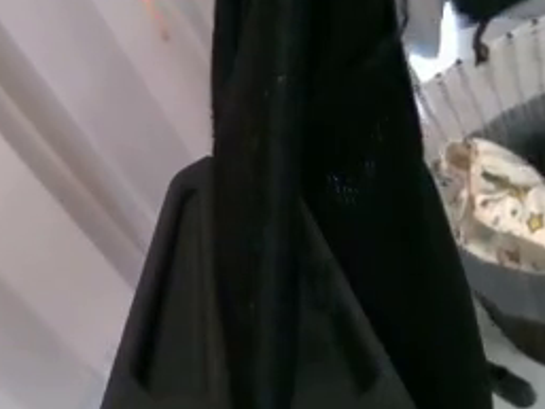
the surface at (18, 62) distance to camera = 1094 millimeters.
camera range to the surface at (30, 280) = 1261 millimeters.
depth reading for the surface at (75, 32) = 1155 millimeters.
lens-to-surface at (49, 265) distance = 1275 millimeters.
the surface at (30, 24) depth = 1089 millimeters.
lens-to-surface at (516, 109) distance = 1117 millimeters.
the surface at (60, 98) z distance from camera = 1174 millimeters.
